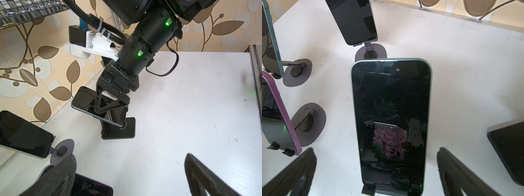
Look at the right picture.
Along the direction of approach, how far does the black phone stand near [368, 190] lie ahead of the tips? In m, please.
0.02 metres.
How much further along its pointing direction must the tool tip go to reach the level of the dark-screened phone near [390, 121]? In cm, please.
3 centimetres.
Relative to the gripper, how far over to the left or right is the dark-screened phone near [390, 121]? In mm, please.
Right 16 millimetres.
